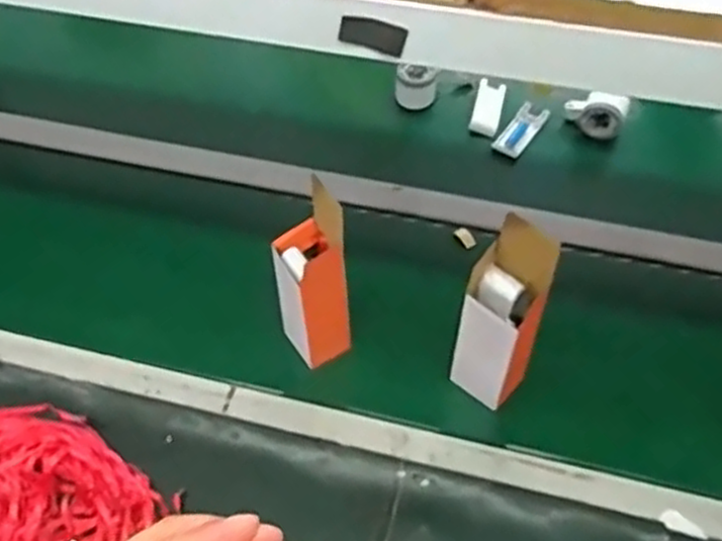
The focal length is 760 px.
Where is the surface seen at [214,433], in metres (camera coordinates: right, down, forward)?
(-0.161, 0.179, 0.824)

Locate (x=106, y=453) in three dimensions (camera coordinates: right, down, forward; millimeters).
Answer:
(-276, 198, 809)

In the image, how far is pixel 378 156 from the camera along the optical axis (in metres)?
1.188

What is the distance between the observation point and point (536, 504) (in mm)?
781

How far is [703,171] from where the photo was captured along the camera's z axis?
1.125 m

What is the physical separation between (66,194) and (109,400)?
39.1 centimetres

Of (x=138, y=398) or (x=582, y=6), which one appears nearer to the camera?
(x=582, y=6)

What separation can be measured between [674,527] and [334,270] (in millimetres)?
428

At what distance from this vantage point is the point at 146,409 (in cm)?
85.2

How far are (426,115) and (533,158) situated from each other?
172mm

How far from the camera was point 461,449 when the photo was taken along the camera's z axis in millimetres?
828

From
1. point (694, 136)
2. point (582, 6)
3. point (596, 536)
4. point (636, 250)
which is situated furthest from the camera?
point (694, 136)

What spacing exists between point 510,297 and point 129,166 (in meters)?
0.644

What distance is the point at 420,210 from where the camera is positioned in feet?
3.305

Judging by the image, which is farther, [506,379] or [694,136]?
[694,136]

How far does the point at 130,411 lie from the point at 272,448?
0.171 m

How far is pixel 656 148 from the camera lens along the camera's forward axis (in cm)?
111.0

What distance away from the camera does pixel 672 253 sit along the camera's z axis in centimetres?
96.6

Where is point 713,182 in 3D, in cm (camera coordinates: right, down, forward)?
(51.5, -12.8, 113.5)

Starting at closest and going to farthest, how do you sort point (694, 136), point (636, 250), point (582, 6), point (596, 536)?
point (582, 6) < point (596, 536) < point (636, 250) < point (694, 136)

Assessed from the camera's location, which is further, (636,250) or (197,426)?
(636,250)

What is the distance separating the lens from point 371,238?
98.5 centimetres
